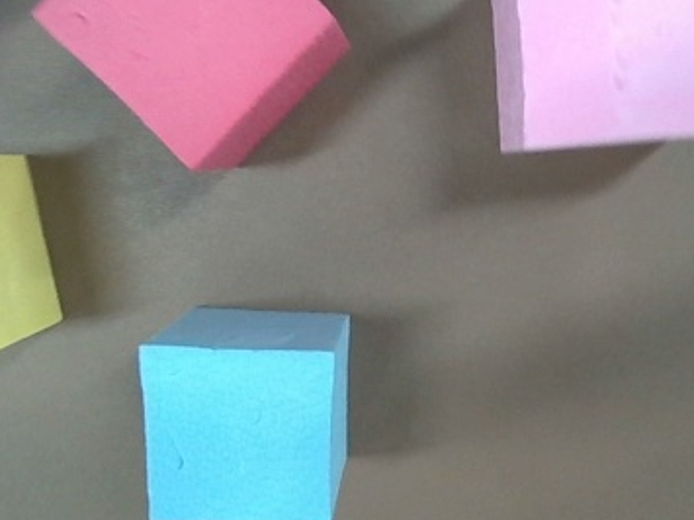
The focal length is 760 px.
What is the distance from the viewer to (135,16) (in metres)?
0.226

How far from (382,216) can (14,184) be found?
12.9 centimetres

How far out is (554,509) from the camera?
0.967ft

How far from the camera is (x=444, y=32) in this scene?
0.909ft

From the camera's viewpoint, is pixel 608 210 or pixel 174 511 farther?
pixel 608 210

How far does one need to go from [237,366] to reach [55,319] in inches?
3.86

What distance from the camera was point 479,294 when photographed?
28.7 centimetres

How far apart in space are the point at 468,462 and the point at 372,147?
12.8 cm

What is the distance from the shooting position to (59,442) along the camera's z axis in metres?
0.307

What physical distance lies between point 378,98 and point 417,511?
0.530ft

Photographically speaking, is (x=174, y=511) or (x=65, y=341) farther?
(x=65, y=341)

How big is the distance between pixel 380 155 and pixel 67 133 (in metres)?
0.112

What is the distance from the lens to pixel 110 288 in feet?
0.976

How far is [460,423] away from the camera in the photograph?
293 mm

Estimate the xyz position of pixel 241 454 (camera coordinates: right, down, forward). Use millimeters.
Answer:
(-32, 61, 235)

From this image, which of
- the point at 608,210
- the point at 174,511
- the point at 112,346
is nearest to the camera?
the point at 174,511

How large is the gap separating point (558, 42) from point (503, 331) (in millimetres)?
114

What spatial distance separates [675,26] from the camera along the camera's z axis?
0.695 ft

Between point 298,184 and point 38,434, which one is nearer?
point 298,184

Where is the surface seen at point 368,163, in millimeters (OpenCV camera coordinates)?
(9, -35, 284)

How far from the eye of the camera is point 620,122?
0.216 m

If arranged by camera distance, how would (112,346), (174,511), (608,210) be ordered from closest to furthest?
(174,511) → (608,210) → (112,346)

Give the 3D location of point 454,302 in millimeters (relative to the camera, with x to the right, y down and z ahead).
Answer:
(41, 16, 288)
